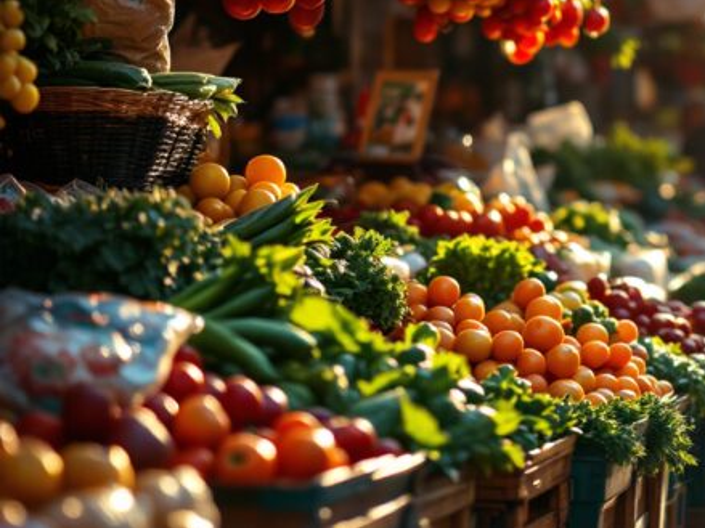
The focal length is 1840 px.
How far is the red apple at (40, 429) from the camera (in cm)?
368.2
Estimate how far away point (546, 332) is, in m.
6.53
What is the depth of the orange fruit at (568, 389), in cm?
610.4
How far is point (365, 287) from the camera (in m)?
5.91
